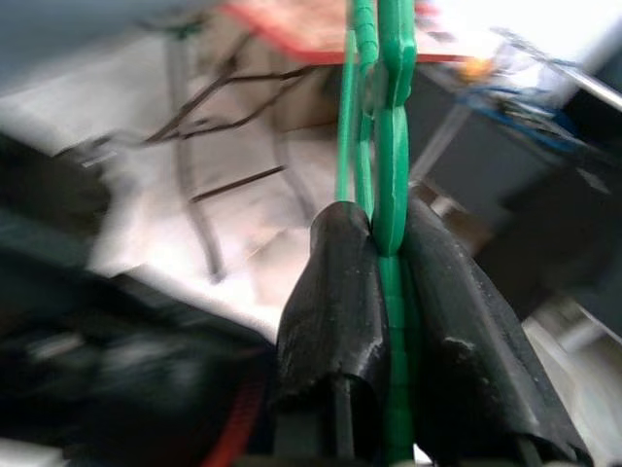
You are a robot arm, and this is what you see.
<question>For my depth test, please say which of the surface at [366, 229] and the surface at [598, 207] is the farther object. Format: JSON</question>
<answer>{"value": "surface at [598, 207]"}</answer>
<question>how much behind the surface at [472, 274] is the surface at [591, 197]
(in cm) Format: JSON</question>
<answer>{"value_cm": 78.0}</answer>
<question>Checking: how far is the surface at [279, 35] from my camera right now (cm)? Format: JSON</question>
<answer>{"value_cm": 47.4}</answer>
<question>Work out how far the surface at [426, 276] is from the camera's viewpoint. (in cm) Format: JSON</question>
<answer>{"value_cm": 6.3}</answer>
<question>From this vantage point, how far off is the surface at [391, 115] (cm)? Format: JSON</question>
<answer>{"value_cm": 6.8}</answer>
